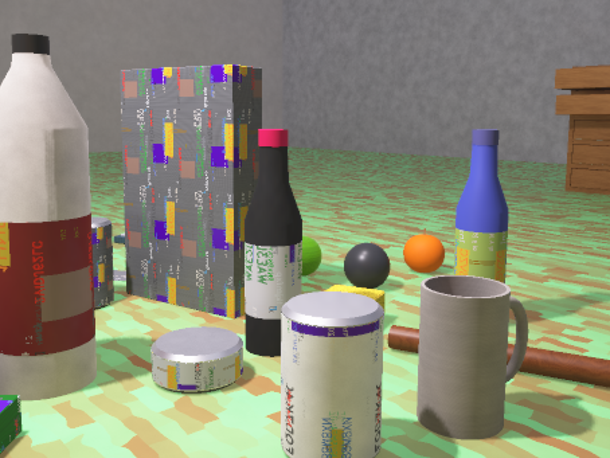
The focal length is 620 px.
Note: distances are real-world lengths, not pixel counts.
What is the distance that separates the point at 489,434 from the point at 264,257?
0.265 metres

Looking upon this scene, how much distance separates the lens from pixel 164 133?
2.572 ft

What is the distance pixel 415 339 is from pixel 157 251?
14.32 inches

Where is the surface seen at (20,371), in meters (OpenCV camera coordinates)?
(-0.242, 0.121, 0.540)

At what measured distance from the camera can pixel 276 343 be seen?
0.642 m

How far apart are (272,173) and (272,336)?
16.5cm

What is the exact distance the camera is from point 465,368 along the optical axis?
1.553ft

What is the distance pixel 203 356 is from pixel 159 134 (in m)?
0.344

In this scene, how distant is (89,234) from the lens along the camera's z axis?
0.564 metres

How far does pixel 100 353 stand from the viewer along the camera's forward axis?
0.651 metres

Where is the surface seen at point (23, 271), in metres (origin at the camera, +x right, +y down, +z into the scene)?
(-0.235, 0.036, 0.525)

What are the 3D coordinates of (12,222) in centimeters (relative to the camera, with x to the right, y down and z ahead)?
(-24.1, -0.6, 51.8)

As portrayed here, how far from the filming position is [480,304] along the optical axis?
1.522 feet

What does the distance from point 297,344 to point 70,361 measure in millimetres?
240

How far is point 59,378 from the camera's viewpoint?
551 millimetres

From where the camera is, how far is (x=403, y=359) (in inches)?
25.21

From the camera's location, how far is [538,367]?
1.937 ft
